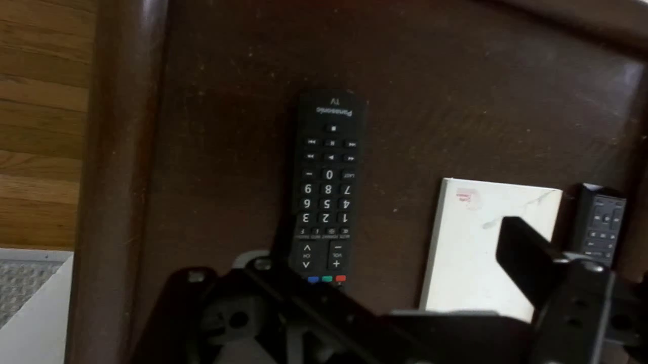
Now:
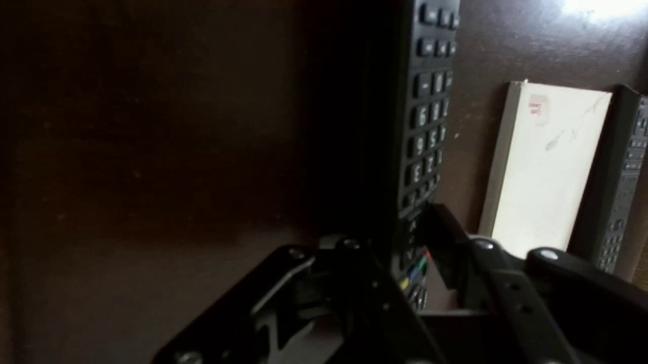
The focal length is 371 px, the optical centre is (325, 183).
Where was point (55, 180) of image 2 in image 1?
[158, 210]
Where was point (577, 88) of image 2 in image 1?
[518, 185]
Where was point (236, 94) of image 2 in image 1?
[242, 178]
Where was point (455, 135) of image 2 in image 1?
[394, 210]
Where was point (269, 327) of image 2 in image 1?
on the gripper
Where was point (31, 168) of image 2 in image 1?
[150, 204]
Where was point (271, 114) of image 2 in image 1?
[260, 188]
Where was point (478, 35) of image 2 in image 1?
[407, 148]
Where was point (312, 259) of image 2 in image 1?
on the gripper
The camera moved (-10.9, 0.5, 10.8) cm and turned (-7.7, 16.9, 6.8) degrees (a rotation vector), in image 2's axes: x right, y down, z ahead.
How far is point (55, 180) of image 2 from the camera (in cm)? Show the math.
In image 1: (158, 210)
Lens distortion: small
With the camera's turn undone = (158, 210) rotated by (7.7, -16.9, -6.8) degrees = (5, 191)
Shift in x = 5 - 55 = -50 px
Pixels from centre = 5 - 325 = -320 px
Depth = (focal length * move right - pixels from centre * move ahead) / shift = (371 * (-10.9) - (-320) * 10.8) / (-50) = (-4043.9 - (-3456)) / (-50) = -587.9 / (-50) = 11.8 cm
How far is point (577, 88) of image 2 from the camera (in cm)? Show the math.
In image 1: (518, 185)
Lens distortion: small
With the camera's turn undone = (518, 185) rotated by (7.7, -16.9, -6.8) degrees = (392, 122)
Shift in x = 392 - 577 = -185 px
Pixels from centre = 392 - 325 = 67 px
Depth = (focal length * move right - pixels from centre * move ahead) / shift = (371 * (-10.9) - 67 * 10.8) / (-185) = (-4043.9 - 723.6) / (-185) = -4767.5 / (-185) = 25.8 cm
